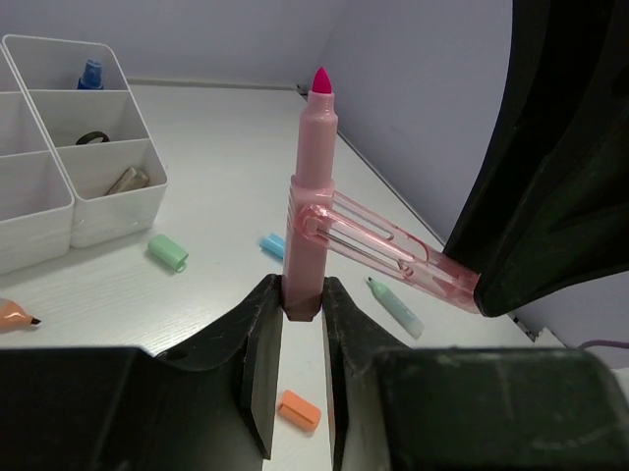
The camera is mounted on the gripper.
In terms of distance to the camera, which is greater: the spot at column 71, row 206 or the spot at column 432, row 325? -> the spot at column 432, row 325
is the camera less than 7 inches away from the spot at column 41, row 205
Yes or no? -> no
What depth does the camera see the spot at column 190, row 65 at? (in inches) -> approx. 26.7 inches
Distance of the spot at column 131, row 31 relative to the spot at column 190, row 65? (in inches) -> approx. 4.8 inches
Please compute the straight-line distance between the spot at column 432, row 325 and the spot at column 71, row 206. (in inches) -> approx. 18.6 inches
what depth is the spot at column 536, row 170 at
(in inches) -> approx. 4.9 inches
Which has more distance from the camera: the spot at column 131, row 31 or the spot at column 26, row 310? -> the spot at column 131, row 31
